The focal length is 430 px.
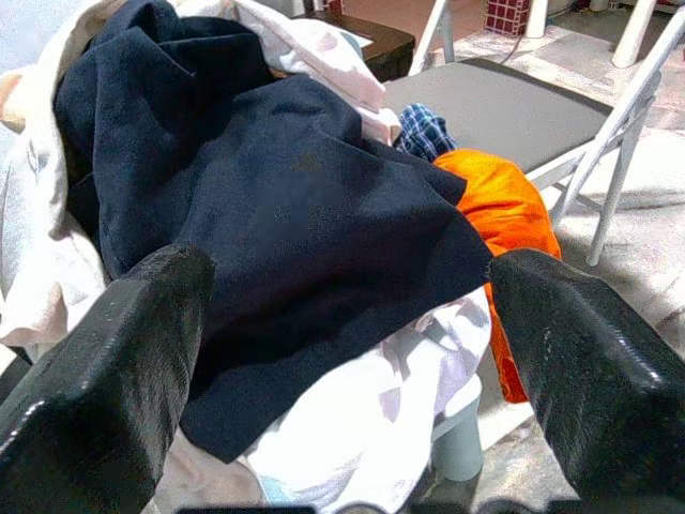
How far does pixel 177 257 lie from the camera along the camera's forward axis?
3.50 inches

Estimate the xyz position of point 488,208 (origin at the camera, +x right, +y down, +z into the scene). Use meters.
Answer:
(0.107, -0.032, 0.314)

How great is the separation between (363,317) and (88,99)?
18.3cm

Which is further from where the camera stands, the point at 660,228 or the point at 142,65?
the point at 660,228

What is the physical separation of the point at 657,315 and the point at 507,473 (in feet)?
1.575

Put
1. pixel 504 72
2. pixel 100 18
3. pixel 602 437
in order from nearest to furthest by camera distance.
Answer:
pixel 602 437, pixel 100 18, pixel 504 72

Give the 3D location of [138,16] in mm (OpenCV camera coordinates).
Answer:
(-110, -128, 233)

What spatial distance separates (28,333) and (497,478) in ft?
2.485

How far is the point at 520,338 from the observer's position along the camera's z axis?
90mm

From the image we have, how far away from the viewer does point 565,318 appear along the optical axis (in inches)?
2.83

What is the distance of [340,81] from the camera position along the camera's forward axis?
273 millimetres

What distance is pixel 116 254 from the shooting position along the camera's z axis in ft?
0.708

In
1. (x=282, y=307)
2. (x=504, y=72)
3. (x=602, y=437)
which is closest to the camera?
(x=602, y=437)

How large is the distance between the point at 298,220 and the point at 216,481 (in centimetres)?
15.6

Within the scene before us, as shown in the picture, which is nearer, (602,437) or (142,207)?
(602,437)

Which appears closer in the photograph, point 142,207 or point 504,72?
point 142,207

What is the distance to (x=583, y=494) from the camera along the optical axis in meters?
0.070

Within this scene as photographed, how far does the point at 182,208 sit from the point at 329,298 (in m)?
0.091

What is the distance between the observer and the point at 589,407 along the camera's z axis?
67 mm

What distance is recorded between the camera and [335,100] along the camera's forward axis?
0.248 meters

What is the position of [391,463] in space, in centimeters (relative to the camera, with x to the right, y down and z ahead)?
(2.4, 10.0, 20.5)

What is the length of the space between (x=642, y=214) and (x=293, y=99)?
1.155m

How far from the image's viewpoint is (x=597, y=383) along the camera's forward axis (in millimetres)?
65
